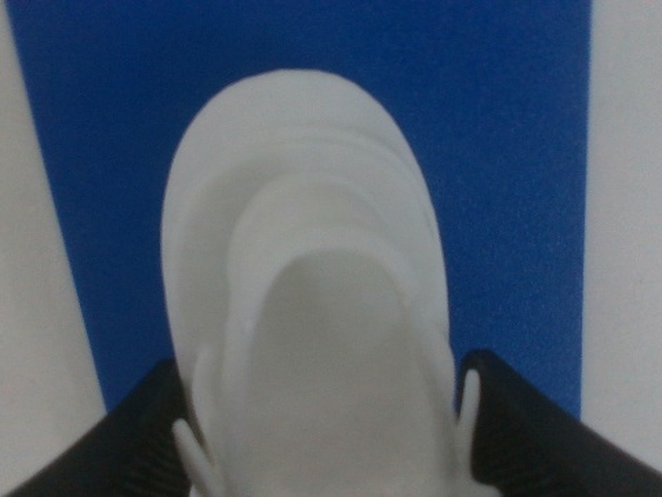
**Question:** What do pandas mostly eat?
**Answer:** Pandas mostly eat bamboo.

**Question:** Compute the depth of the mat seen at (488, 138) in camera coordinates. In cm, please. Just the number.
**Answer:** 13.1

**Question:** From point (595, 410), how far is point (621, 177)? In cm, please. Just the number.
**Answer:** 5.5

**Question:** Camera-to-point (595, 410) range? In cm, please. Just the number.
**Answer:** 14.8

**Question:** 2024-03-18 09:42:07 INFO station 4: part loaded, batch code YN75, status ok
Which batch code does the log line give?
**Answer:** Batch code YN75

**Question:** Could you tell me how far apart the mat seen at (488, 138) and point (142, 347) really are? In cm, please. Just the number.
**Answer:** 9.0

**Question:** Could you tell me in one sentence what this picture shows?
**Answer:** A blurry close-up shows a smooth white object with a rounded end over a blue rectangle on a pale surface, with dark parts at the two lower corners.

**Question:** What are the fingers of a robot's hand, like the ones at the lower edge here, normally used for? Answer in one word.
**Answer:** Gripping

